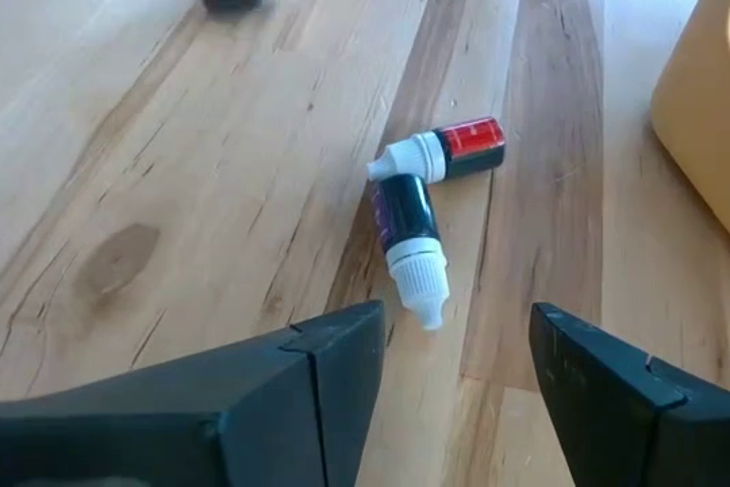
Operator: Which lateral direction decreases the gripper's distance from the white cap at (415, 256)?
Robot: left
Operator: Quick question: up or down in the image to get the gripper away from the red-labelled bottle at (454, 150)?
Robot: down
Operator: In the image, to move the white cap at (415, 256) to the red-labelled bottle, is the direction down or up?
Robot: up
